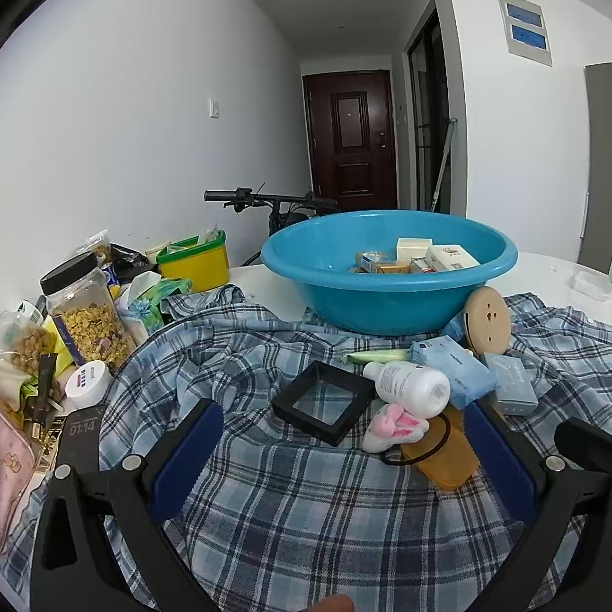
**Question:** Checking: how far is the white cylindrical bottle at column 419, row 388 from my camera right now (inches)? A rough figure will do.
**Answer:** Roughly 8 inches from the viewpoint.

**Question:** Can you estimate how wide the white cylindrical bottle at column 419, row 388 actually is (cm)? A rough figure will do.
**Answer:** Around 3 centimetres, I'd say.

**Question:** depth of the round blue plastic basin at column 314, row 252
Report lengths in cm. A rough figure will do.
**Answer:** Roughly 47 centimetres from the viewpoint.

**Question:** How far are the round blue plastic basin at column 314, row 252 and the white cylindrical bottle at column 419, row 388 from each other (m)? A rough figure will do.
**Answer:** The distance is about 0.32 metres.

